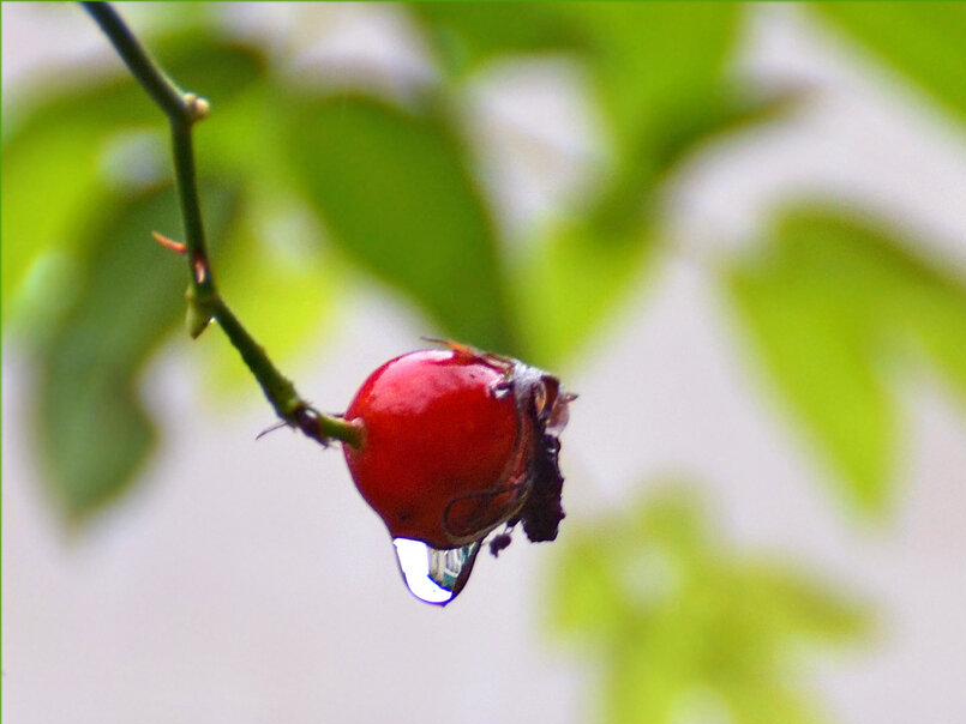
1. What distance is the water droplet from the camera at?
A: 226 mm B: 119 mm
B: 119 mm
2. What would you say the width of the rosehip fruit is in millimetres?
12 mm
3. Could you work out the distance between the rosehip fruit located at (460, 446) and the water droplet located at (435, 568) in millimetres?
8 mm
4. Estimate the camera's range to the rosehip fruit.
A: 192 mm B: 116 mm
B: 116 mm
